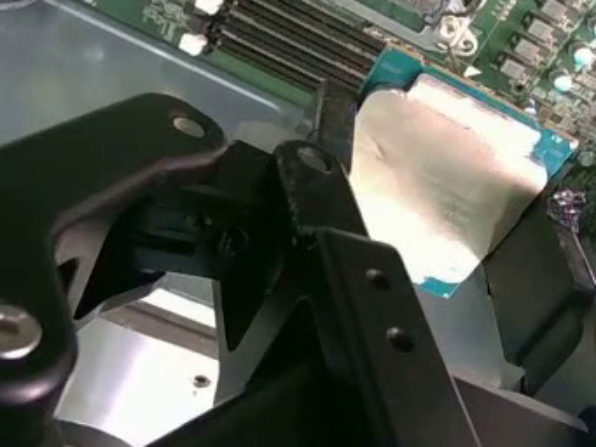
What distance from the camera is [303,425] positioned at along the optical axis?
0.074 meters

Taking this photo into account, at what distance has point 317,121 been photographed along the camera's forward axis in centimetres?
13.0

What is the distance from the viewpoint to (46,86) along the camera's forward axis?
0.264m

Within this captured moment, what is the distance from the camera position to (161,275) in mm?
107

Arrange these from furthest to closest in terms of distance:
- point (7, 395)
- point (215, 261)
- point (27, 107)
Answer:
1. point (27, 107)
2. point (215, 261)
3. point (7, 395)

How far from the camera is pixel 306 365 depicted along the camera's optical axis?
81 mm

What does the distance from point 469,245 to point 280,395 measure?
0.084 meters

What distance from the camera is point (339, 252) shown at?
0.291 ft

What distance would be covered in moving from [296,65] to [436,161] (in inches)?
7.36

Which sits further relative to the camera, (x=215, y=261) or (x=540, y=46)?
(x=540, y=46)

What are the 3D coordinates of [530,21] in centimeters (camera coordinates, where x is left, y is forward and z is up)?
(-9.9, 28.2, 8.6)

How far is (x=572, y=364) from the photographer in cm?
10.8

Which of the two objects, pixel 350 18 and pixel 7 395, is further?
pixel 350 18

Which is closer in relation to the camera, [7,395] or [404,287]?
[7,395]

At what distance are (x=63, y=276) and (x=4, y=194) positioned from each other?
0.51 inches

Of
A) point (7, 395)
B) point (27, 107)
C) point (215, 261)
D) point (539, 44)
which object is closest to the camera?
point (7, 395)

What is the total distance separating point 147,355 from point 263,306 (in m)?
0.330

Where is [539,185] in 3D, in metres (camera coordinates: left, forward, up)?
(-0.050, 0.138, 0.008)

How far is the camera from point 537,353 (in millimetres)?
123

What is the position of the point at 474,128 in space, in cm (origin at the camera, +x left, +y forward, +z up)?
(-3.5, 13.3, 1.9)

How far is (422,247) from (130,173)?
0.255 feet

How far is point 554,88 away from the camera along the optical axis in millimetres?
298

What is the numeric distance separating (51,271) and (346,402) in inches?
1.30
